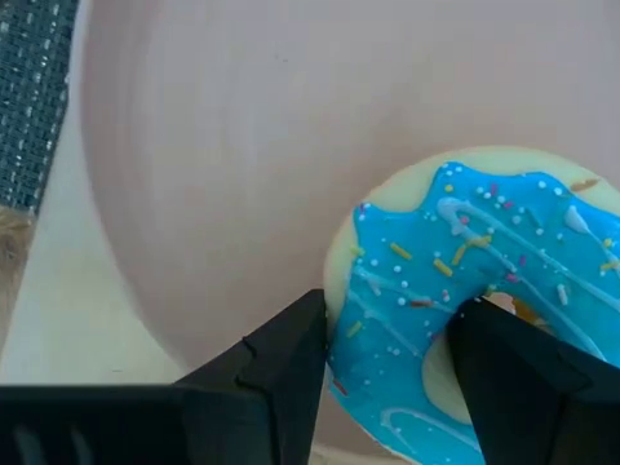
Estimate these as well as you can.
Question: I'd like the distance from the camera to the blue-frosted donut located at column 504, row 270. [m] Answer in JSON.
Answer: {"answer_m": 0.082}

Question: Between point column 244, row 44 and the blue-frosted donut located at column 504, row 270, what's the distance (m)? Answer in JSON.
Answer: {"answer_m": 0.096}

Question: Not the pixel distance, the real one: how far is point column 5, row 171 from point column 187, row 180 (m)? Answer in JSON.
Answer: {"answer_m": 0.060}

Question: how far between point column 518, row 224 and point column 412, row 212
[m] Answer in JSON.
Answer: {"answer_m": 0.021}

